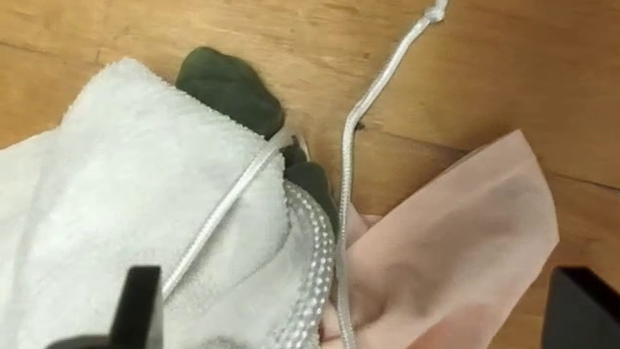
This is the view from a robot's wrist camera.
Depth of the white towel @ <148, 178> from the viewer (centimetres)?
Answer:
33.6 centimetres.
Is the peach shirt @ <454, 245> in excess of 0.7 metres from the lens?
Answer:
Nope.
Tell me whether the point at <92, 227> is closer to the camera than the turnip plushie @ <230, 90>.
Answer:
Yep.
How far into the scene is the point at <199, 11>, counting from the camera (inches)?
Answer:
16.2 inches.
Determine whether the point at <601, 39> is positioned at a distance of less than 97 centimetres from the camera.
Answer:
Yep.
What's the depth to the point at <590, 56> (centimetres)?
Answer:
40.3 centimetres.
